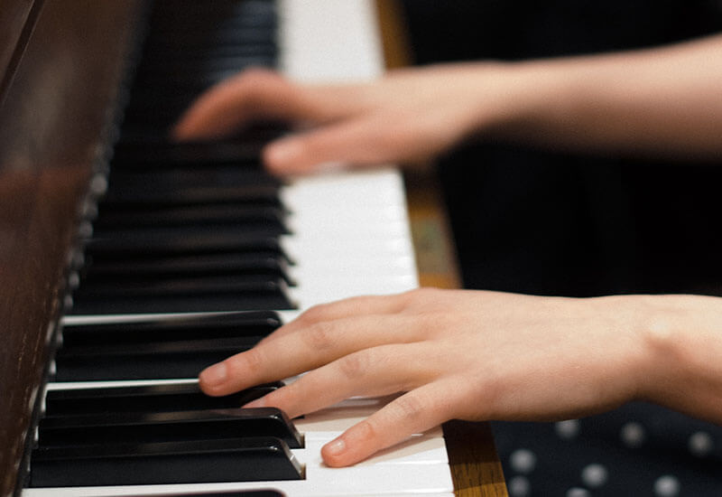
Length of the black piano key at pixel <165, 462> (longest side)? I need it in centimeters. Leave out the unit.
9.2
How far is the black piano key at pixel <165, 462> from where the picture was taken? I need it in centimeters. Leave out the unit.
43.3
